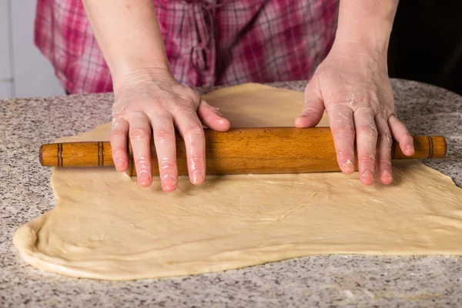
<question>The length of the wooden rolling pin at column 242, row 152 is what? Roughly is fine.</question>
<answer>Roughly 17 inches.</answer>
